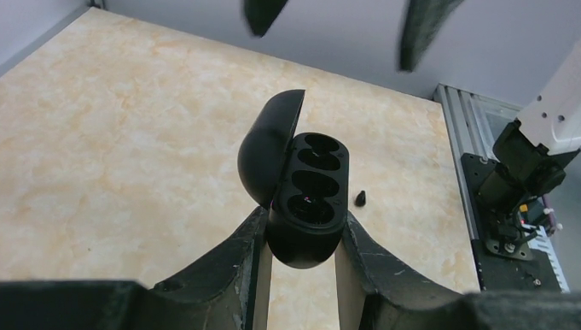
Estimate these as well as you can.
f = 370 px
how far away is pixel (576,10) from pixel (251,5)
Measure in centimeters. A rough figure will do. Tell me briefly.
Roughly 77 cm.
What distance is pixel (119,67) from the camera at (centimeters)? A rough figure will do. Answer in a sentence.
The depth is 61 cm.
Next, the distance between pixel (13,99) and pixel (119,67). Measure in centimeters. A rough figure will do. Tell me briefly.
About 16 cm.
